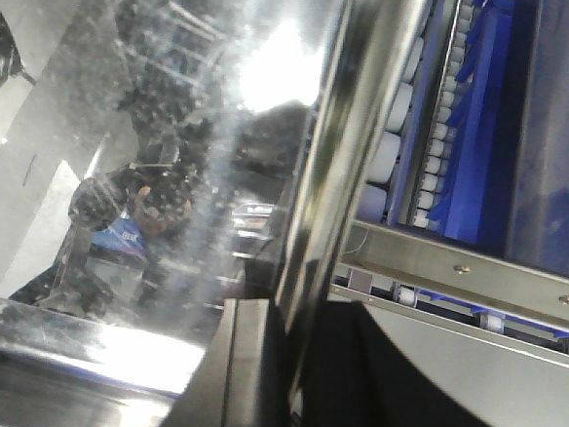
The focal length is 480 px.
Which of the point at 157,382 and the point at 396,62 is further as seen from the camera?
the point at 157,382

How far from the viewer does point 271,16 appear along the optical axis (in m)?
0.147

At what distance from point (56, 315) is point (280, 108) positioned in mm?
164

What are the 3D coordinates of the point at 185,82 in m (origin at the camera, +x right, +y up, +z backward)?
(-0.036, 0.048, -0.176)

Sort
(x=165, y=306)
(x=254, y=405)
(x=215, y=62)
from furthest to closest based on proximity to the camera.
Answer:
(x=165, y=306) → (x=215, y=62) → (x=254, y=405)

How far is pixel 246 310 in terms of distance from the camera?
10.5cm

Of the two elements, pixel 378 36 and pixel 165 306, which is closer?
pixel 378 36

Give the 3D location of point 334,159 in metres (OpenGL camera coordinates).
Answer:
(0.010, 0.011, -0.094)

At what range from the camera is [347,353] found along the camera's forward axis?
0.095 m

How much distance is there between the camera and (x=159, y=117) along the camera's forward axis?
186mm

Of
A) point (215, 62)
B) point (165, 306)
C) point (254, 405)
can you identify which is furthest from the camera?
point (165, 306)

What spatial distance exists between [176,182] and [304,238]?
0.339 ft

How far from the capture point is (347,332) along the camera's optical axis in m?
0.101

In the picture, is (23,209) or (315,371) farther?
(23,209)

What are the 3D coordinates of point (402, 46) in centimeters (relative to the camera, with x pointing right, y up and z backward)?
(2.1, 3.0, -8.6)

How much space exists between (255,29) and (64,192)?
0.122 metres

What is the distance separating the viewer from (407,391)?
0.078 metres

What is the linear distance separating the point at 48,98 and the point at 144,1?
0.063 meters

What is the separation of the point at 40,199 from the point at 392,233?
173 millimetres

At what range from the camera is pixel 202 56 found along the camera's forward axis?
16.8cm

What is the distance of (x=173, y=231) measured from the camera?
0.660ft

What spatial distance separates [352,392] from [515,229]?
0.684 feet

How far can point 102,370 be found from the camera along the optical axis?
0.821ft
